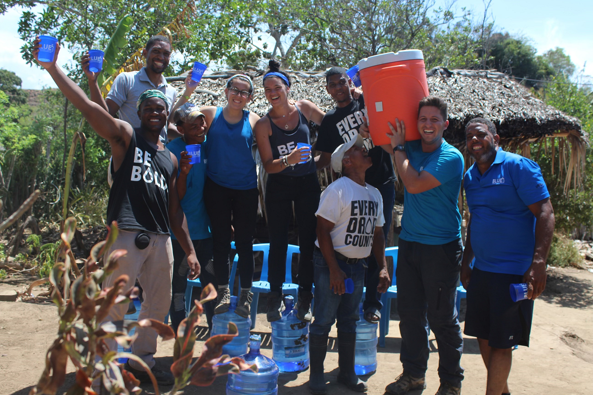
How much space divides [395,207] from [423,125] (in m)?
6.29

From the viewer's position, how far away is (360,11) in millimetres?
15836

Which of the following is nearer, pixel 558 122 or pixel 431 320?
pixel 431 320

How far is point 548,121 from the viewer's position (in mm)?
7066

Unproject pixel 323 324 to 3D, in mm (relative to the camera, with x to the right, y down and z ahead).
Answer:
(207, 980, 3549)

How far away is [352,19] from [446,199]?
14066 mm

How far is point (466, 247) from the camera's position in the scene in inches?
140

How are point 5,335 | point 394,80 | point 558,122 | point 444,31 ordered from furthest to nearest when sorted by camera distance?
point 444,31 > point 558,122 > point 5,335 > point 394,80

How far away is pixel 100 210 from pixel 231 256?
162 inches

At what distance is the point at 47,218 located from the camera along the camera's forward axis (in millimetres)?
9930

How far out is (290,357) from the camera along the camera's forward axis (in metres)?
4.14

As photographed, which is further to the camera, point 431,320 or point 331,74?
point 331,74

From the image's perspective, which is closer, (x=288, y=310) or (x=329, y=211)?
(x=329, y=211)

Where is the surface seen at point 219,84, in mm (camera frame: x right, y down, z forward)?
(-1259, -1846, 7504)

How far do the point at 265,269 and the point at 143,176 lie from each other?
9.35 ft

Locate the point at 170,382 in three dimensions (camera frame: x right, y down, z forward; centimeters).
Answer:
(-97, 143, 356)

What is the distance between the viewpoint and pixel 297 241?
8.30 metres

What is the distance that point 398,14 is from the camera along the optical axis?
15500 mm

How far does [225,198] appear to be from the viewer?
3.99 metres

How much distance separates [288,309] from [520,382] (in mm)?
2185

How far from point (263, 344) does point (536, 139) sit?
19.3 ft

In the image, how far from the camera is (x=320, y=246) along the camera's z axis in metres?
3.50

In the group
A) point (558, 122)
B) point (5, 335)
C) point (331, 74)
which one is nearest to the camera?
point (331, 74)
